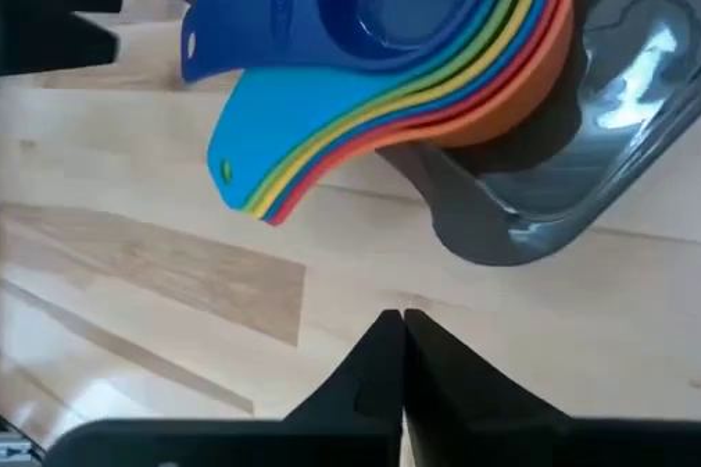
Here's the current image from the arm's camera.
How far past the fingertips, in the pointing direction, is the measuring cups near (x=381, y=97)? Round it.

Approximately 2 in.

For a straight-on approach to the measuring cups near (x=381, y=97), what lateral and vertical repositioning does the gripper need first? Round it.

Adjust 0 in left and 2 in up.

